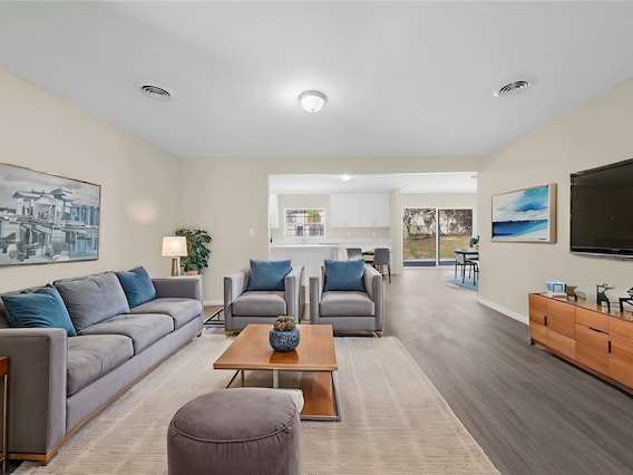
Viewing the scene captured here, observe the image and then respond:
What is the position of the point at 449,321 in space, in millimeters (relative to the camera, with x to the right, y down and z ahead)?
(1823, 1149, 4177)

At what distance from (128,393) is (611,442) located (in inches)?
125

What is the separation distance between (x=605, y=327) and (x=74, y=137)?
5.03 m

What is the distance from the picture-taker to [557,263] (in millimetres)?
3432

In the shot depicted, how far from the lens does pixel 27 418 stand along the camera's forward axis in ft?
5.47

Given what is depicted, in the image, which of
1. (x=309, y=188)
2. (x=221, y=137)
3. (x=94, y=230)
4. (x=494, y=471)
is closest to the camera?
(x=494, y=471)

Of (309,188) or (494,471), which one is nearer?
(494,471)

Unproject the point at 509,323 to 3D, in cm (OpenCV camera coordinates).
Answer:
(254, 113, 398)

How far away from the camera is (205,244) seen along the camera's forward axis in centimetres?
535

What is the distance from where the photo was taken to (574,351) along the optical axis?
2.64m

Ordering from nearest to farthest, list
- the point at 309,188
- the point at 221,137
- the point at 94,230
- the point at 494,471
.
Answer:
the point at 494,471
the point at 94,230
the point at 221,137
the point at 309,188

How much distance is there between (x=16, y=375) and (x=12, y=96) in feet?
7.37

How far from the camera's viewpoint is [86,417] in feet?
6.37

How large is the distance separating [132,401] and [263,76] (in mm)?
2752

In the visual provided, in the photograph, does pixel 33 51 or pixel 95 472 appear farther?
pixel 33 51

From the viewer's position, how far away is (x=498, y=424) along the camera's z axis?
75.3 inches

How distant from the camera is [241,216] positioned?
17.5 ft

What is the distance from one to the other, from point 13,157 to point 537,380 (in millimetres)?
4577

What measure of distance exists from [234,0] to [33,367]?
7.61ft

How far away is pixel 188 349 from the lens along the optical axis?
3296mm

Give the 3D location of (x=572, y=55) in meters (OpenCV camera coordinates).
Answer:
(1.98, -1.41, 2.32)

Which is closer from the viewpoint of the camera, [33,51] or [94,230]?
[33,51]

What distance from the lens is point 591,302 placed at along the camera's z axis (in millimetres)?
2780
